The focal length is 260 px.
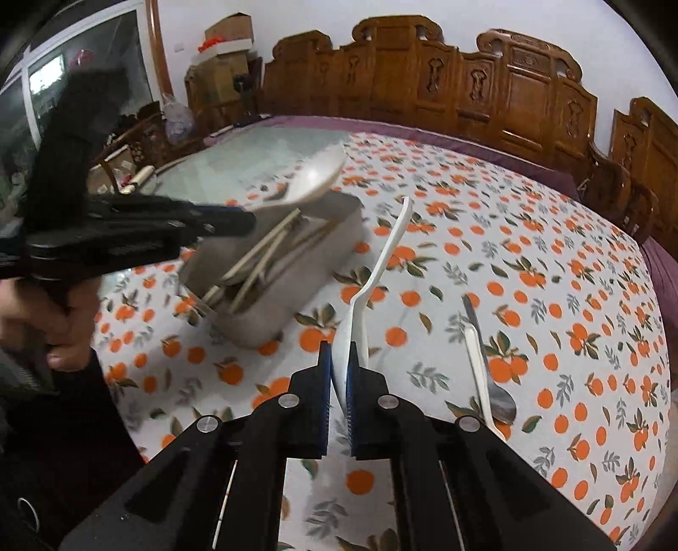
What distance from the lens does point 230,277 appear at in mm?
303

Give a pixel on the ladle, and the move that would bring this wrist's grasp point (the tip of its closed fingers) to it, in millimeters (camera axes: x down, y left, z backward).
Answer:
(314, 178), offset (-121, 19, -65)

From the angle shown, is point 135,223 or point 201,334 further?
point 201,334

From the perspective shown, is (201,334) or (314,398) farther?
(201,334)

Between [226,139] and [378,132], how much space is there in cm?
66.2

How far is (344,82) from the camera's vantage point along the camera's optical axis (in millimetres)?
1183

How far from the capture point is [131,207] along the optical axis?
131 mm

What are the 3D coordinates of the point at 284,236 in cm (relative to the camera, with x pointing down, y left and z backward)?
(-6.6, 7.0, -34.2)

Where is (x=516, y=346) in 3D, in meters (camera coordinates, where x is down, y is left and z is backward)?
(0.060, -0.178, -0.210)

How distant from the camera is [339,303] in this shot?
10.48 inches

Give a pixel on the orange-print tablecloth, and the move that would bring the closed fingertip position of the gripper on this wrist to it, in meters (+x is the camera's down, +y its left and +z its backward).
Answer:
(551,254), offset (-0.083, -0.317, -0.160)

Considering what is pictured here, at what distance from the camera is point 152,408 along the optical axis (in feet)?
0.628

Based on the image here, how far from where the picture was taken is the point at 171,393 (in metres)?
0.204

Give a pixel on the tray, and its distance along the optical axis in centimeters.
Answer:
(297, 293), 24.8 centimeters

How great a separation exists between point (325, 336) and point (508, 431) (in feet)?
0.627

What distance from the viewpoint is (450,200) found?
0.390 metres

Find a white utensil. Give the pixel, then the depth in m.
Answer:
(477,360), 0.207 m

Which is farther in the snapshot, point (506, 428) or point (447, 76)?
point (447, 76)

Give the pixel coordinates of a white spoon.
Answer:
(382, 263)

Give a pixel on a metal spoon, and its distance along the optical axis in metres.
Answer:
(496, 390), 0.184 metres

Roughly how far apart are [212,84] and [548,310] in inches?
84.95

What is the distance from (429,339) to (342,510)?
16.6 centimetres

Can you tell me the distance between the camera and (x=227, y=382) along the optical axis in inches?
8.41
